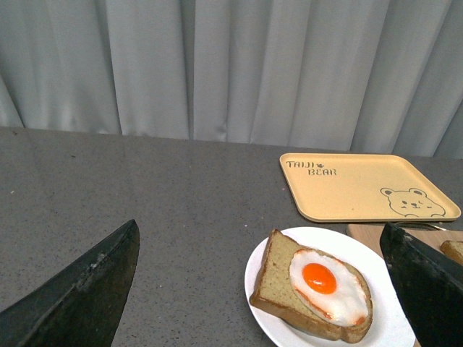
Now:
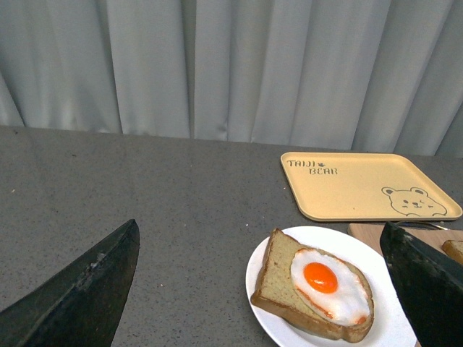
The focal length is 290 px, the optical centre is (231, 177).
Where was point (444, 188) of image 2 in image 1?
[443, 188]
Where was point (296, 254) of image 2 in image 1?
[295, 254]
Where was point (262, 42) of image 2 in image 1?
[261, 43]
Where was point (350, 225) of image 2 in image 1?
[349, 226]
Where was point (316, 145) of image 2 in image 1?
[315, 146]
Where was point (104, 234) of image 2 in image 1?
[103, 235]
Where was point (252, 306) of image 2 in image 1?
[251, 306]
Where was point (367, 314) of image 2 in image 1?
[365, 315]
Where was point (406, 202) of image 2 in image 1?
[404, 202]
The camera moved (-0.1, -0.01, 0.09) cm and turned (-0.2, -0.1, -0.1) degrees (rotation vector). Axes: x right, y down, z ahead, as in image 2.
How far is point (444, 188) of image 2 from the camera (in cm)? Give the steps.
Same point in image 1: (443, 188)
Lens distortion: small
Corrected for the turn = (443, 188) rotated by (0.2, 0.1, 0.1) degrees = (444, 187)
Parallax in y = 187 - 188 = -1 px, too small to triangulate
Depth ~ 61.9 cm
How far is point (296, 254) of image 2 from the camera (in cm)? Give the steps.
Same point in image 1: (295, 254)
Lens distortion: small
Corrected for the turn = (295, 254) rotated by (0.2, 0.1, 0.1) degrees = (295, 253)
Parallax in x = 295 - 296 = -1 px, too small to triangulate
Depth ~ 37.6 cm
